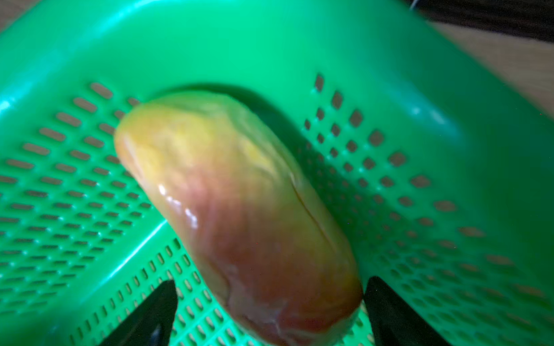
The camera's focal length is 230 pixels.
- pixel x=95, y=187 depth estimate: 4.2 inches
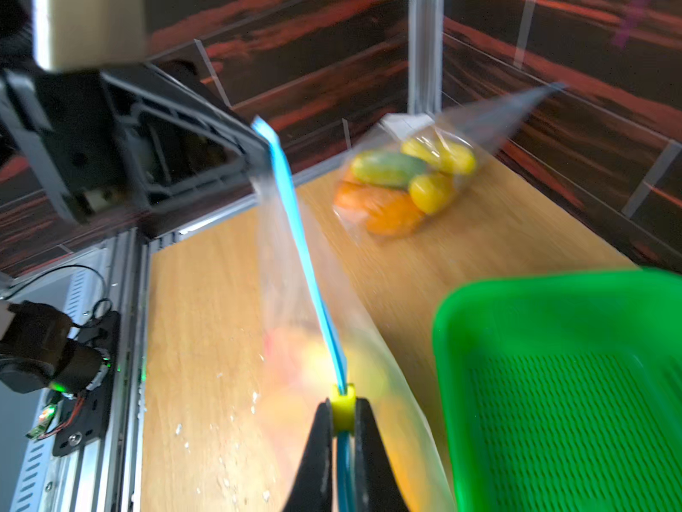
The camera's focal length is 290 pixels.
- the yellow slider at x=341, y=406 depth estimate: 3.6 inches
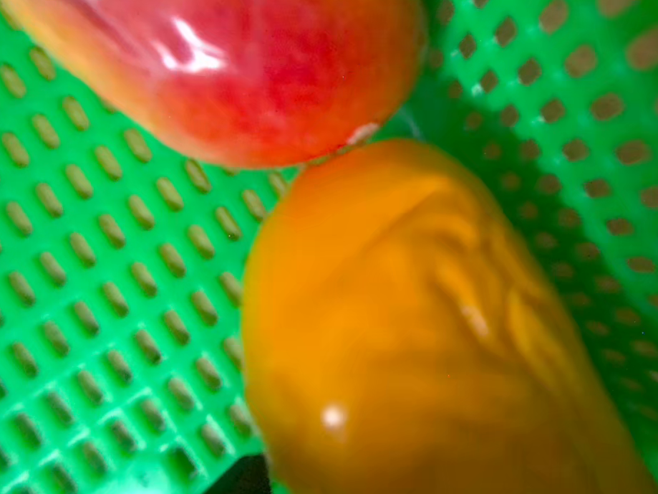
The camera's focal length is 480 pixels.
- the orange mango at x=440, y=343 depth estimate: 3.2 inches
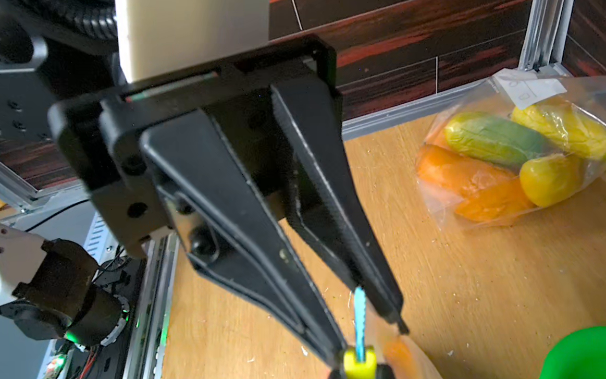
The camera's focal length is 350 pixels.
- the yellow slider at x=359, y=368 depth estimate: 3.3 inches
